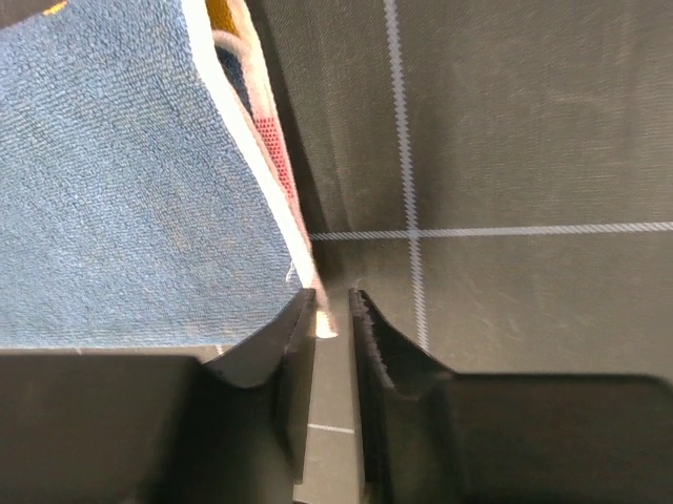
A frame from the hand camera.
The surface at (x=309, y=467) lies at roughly 9.2 inches from the camera.
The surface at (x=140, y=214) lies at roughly 6.7 inches from the camera.
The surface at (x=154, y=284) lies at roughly 7.4 inches from the camera.
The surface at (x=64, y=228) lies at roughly 7.2 inches from the camera.
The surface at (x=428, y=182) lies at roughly 5.5 inches from the camera.
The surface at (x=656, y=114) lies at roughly 4.4 inches from the camera.
